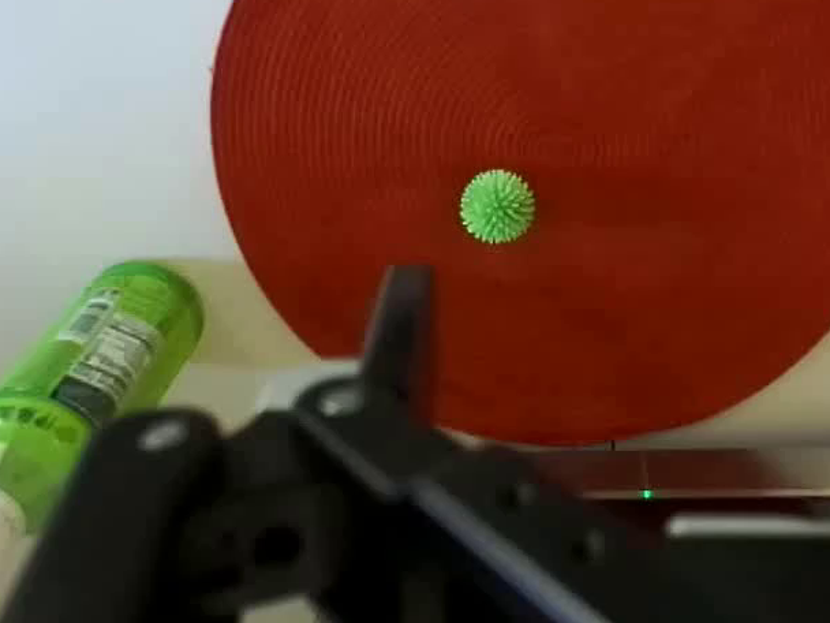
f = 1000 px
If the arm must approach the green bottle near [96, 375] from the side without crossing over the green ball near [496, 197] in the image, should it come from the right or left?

left

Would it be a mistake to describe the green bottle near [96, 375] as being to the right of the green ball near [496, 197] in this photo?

yes

